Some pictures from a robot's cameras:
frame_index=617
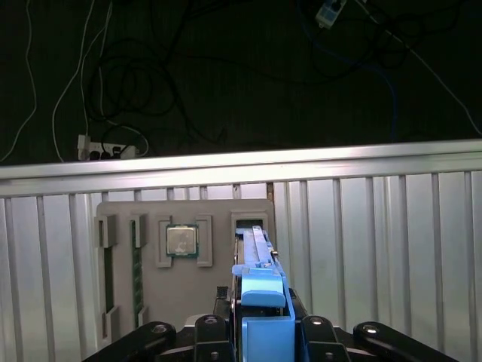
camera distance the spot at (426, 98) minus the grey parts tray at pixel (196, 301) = 84.1 centimetres
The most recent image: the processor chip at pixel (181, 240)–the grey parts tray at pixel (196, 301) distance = 7.8 centimetres
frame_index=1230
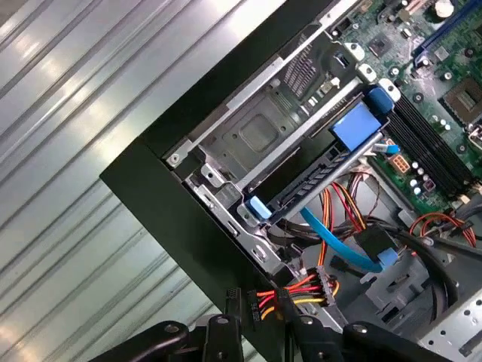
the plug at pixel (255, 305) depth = 17.3 centimetres
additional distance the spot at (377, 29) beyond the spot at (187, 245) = 14.3 centimetres
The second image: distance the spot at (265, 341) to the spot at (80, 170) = 29.7 centimetres
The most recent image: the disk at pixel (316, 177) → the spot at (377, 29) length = 22.8 centimetres
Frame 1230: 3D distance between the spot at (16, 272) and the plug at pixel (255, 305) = 34.7 centimetres
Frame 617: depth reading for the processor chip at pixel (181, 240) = 33.9 centimetres
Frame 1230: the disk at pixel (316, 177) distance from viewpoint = 20.5 centimetres
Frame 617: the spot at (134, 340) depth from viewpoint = 9.4 centimetres
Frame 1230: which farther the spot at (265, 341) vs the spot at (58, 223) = the spot at (58, 223)
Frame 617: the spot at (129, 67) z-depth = 119.6 centimetres
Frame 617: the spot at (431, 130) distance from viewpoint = 119.9 centimetres
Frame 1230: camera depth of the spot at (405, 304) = 34.1 centimetres
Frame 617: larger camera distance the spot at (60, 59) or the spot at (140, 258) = the spot at (60, 59)
